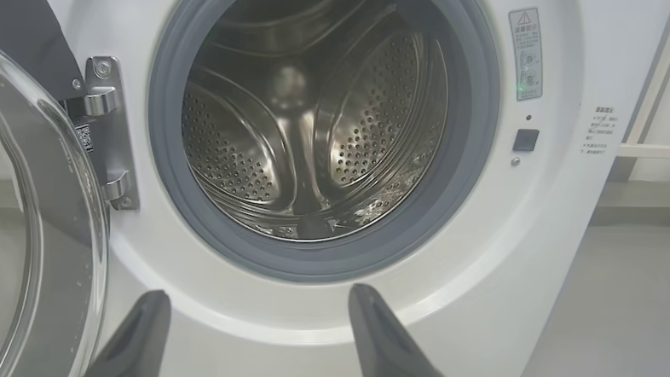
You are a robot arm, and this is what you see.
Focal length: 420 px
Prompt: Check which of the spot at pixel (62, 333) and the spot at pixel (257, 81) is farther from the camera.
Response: spot at pixel (257, 81)

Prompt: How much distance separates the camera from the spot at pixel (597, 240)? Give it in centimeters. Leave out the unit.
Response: 138.7

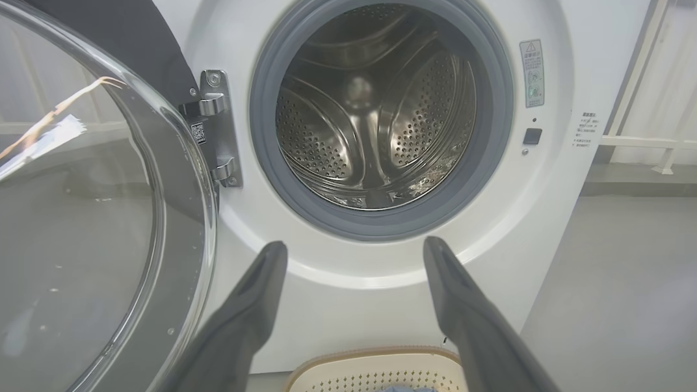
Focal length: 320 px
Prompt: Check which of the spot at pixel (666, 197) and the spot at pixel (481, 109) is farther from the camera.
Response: spot at pixel (666, 197)

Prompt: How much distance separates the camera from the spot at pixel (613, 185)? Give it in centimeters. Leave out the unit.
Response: 135.2

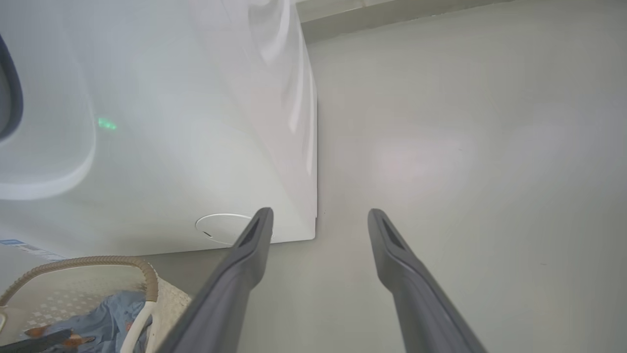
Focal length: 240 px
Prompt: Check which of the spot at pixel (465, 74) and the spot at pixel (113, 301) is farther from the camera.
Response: spot at pixel (465, 74)

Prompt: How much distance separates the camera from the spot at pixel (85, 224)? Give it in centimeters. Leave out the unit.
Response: 35.0

